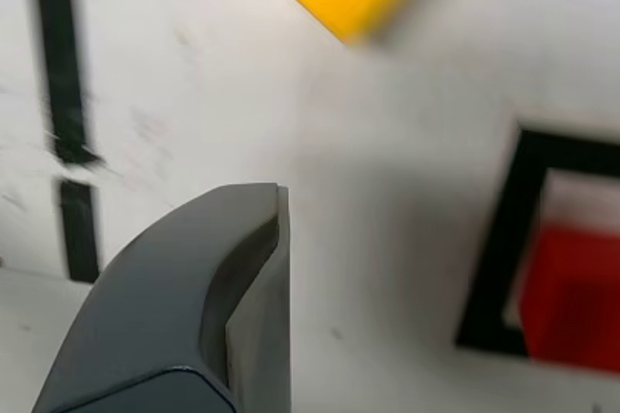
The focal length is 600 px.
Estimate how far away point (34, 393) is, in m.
0.342
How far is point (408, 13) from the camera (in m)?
0.206
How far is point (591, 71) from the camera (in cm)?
20.4
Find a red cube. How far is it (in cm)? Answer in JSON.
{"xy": [600, 300], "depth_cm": 20.3}
